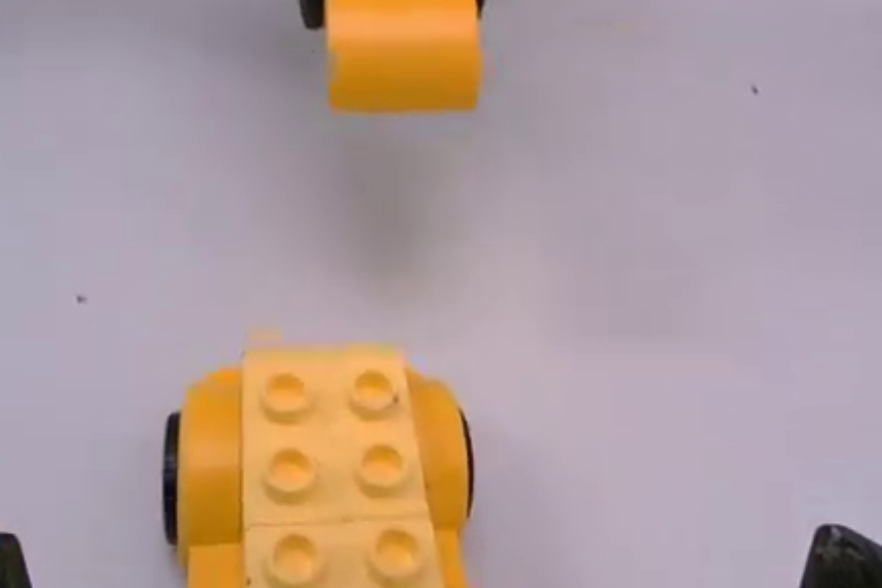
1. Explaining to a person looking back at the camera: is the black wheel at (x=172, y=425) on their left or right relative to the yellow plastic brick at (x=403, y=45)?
Right.
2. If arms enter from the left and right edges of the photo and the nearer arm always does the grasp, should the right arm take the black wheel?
No.
